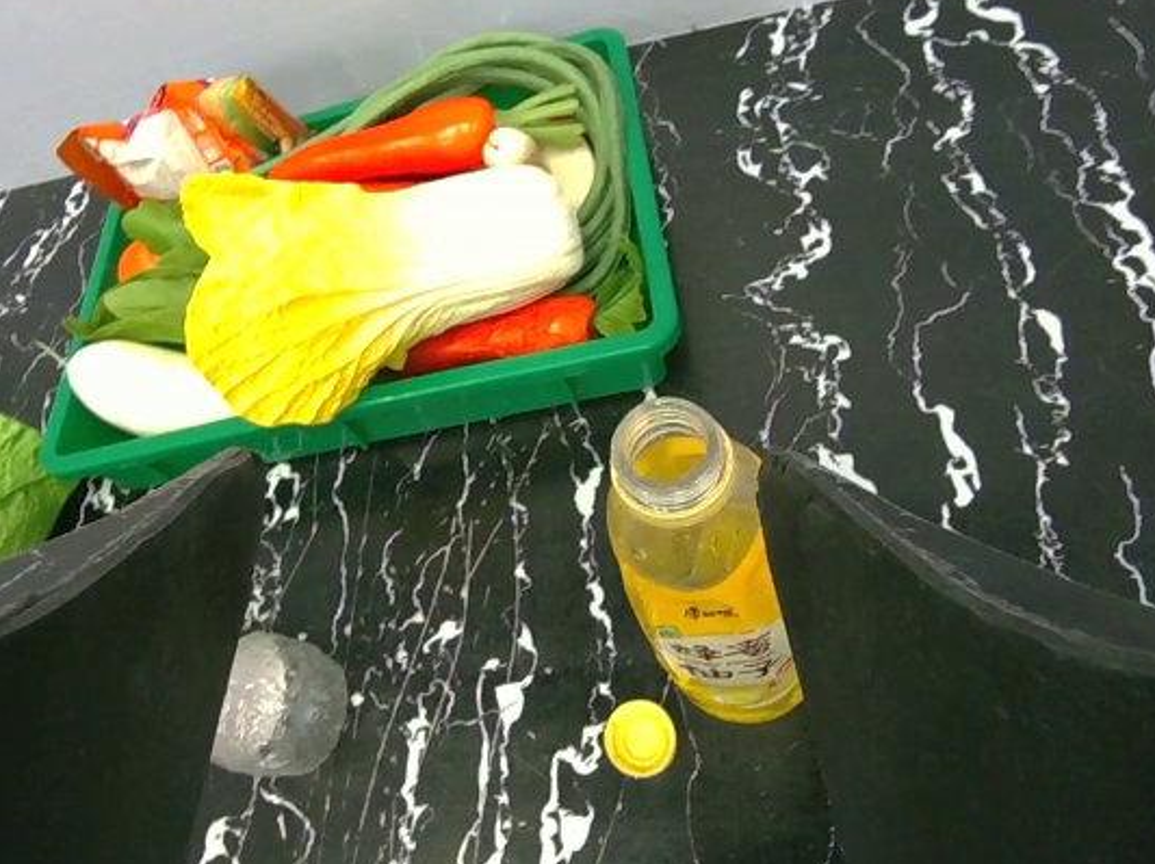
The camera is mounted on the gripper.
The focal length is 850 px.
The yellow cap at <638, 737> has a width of 1.2 inches.
